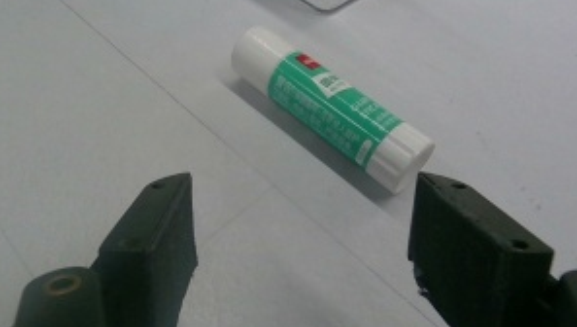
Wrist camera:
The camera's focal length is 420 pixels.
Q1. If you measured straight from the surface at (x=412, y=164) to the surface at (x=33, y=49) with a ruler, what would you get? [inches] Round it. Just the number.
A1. 8

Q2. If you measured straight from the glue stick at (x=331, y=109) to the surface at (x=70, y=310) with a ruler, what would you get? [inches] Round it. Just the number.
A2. 5

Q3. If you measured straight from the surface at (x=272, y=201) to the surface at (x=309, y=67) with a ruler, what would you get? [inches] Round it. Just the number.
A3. 2

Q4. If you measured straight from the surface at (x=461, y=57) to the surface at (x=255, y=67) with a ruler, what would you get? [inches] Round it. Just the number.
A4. 4

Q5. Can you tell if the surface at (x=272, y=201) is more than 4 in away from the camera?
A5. yes

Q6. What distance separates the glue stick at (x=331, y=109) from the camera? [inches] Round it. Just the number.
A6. 7

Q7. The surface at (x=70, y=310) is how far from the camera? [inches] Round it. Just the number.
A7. 2

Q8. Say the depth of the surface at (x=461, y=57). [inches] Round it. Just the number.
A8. 9

